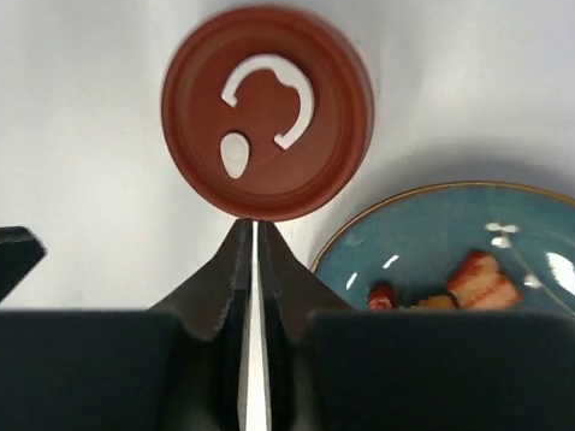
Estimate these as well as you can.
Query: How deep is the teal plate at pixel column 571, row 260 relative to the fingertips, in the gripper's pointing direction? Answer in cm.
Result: 4.3
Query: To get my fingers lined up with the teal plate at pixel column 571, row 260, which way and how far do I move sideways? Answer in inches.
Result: right by 6.7
